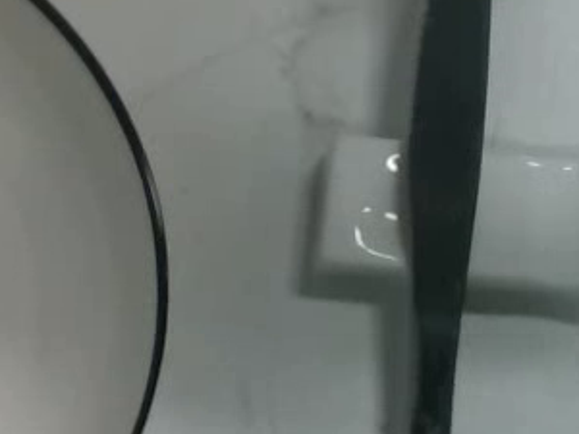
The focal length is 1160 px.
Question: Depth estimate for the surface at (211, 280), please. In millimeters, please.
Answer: Roughly 274 mm from the viewpoint.

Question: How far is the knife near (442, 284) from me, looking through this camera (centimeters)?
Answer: 26.1 cm, roughly.

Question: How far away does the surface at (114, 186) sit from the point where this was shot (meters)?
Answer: Close to 0.268 m.

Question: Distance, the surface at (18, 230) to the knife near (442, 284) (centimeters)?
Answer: Around 9.8 cm.

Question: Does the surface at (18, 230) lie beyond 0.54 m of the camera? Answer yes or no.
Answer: no

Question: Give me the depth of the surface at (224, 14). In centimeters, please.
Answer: It's about 28.7 cm away.

